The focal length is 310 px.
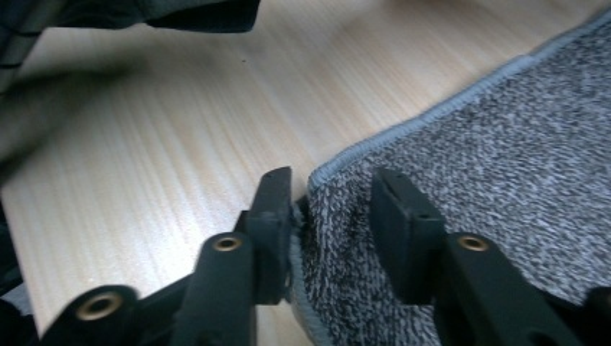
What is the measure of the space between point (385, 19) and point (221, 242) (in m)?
0.134

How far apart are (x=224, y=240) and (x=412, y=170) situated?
2.58 inches

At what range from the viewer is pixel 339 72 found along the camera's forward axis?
0.454 ft

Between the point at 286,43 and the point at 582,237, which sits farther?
the point at 286,43

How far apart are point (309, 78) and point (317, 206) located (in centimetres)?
6.6

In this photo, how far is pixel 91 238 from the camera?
11.2 centimetres

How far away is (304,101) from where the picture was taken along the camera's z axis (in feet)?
0.435

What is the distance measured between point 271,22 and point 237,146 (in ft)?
0.220

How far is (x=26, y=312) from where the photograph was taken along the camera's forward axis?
0.349 ft

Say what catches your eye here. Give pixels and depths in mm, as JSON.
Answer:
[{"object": "towel", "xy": [505, 144], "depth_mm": 108}]

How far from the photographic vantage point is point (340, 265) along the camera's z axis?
8.8 centimetres

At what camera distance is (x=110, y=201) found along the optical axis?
117 millimetres

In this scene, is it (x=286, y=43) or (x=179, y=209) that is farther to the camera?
(x=286, y=43)

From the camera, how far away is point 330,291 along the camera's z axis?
0.284ft

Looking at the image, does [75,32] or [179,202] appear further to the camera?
[75,32]

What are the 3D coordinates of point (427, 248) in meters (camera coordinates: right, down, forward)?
(0.027, 0.017, 0.068)

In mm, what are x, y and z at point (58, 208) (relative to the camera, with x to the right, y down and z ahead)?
(-92, 13, 116)

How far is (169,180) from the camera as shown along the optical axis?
4.72 inches
